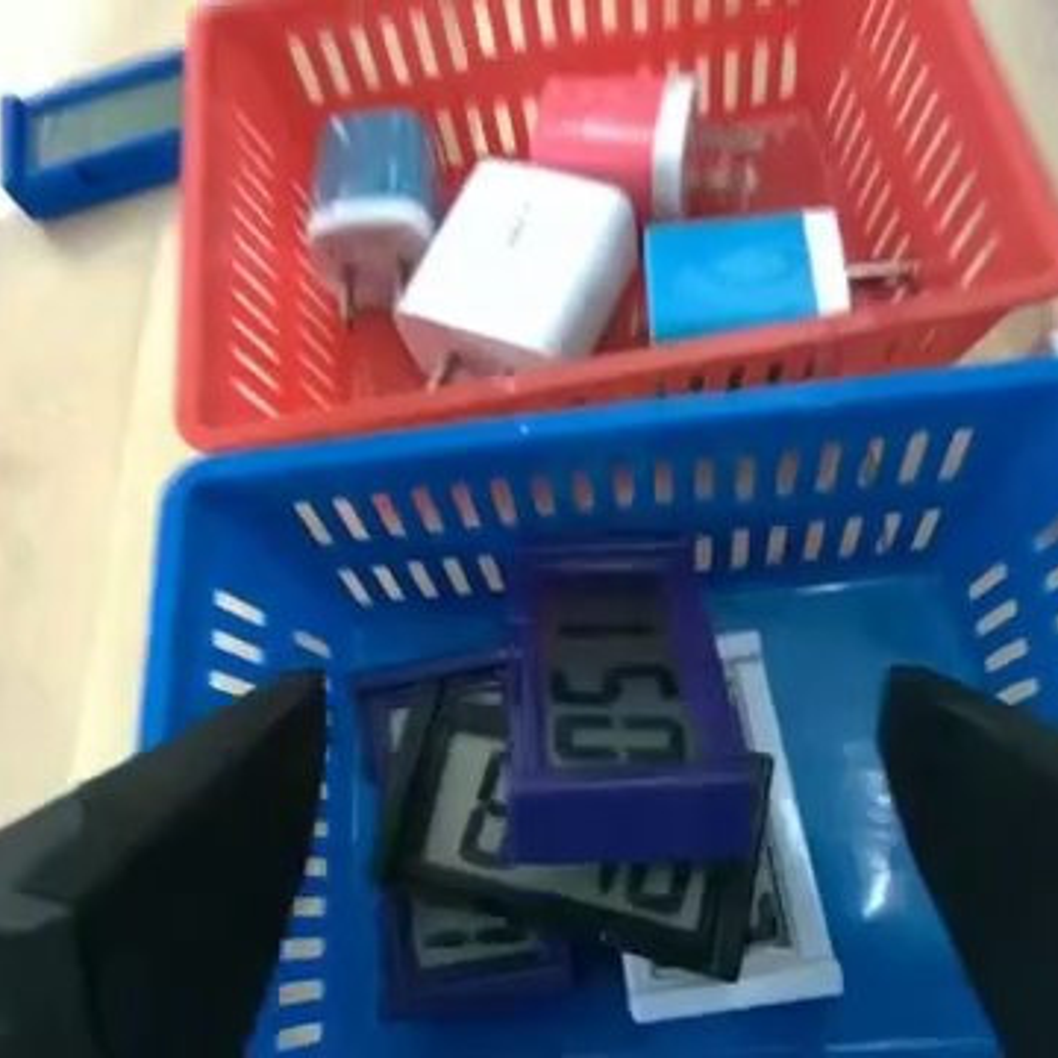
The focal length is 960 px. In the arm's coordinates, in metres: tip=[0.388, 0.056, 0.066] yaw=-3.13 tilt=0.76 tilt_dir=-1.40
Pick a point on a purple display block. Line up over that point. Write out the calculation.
Purple display block: pixel (636, 774)
Where the gripper would land: (626, 752)
Error right in the picture ≈ 0.002 m
Error up in the picture ≈ -0.003 m
Picture right, in the arm's axes = (cos(yaw), sin(yaw)) = (cos(-3.13), sin(-3.13)) = (-1.000, -0.012)
Picture up, in the arm's axes = (-sin(yaw), cos(yaw)) = (0.012, -1.000)
Move = error right · picture right + error up · picture up = 0.002 · (-1.000, -0.012) + (-0.003) · (0.012, -1.000) = (-0.002, 0.003) m
Goal = tip + move = (0.388, 0.056) + (-0.002, 0.003) = (0.386, 0.059) m
Distance to move = √((-0.002)² + 0.003²) = 0.004 m
Lined up before moving (within 0.02 m)? 0.004 < 0.02, so yes
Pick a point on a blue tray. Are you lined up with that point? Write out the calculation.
Blue tray: pixel (915, 512)
Where the gripper would land: (626, 752)
Error right in the picture ≈ 0.054 m
Error up in the picture ≈ 0.047 m
Picture right, in the arm's axes = (cos(yaw), sin(yaw)) = (cos(-3.13), sin(-3.13)) = (-1.000, -0.012)
Picture up, in the arm's axes = (-sin(yaw), cos(yaw)) = (0.012, -1.000)
Move = error right · picture right + error up · picture up = 0.054 · (-1.000, -0.012) + 0.047 · (0.012, -1.000) = (-0.053, -0.048) m
Goal = tip + move = (0.388, 0.056) + (-0.053, -0.048) = (0.335, 0.008) m
Distance to move = √((-0.053)² + (-0.048)²) = 0.072 m
Lined up (within 0.02 m)? 0.072 ≥ 0.02, so no
